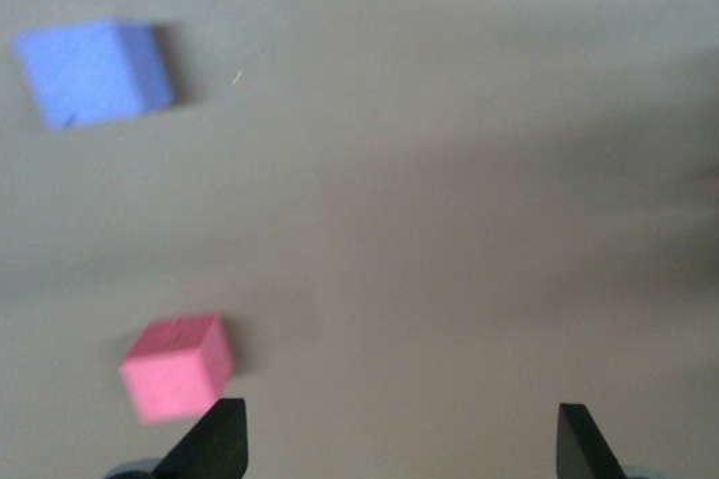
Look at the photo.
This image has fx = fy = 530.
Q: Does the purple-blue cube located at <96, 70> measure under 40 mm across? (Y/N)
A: N.
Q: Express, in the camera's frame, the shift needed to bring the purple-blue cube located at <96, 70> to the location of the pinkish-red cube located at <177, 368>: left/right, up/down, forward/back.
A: Right: 11 mm / down: 212 mm / forward: 84 mm.
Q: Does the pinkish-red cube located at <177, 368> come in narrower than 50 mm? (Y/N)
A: N.
